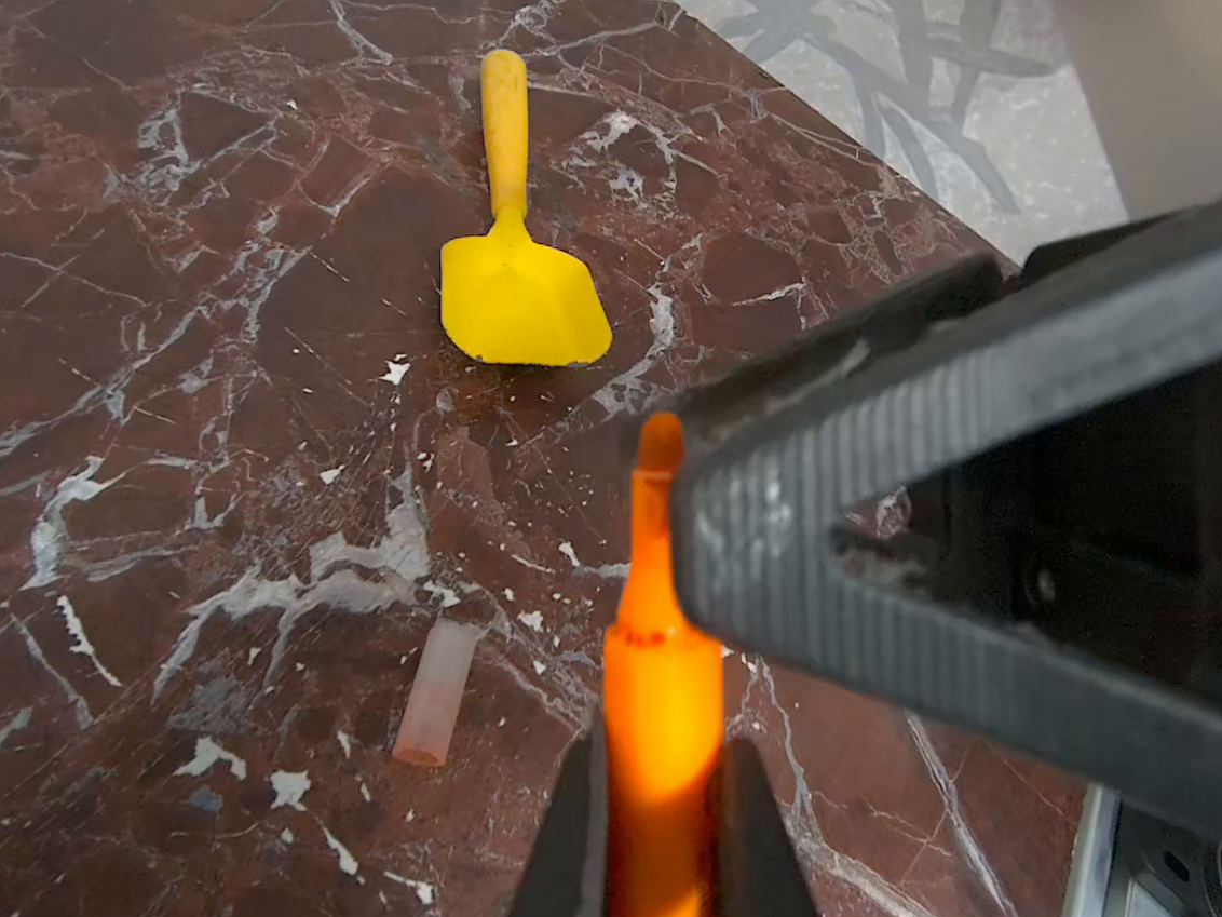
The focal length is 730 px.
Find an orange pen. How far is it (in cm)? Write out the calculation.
Location: (662, 683)
Edge pixels: (605, 716), (722, 716)
Span in the image = 722 - 605 = 117 px
Real span ~ 1.4 cm
Distance = focal length * real span / span in the image = 730 * 1.4 / 117 = 8.7 cm
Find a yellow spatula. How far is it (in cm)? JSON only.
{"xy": [525, 313], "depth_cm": 32.2}
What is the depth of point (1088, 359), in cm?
6.6
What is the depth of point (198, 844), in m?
0.190
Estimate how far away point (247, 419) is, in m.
0.263
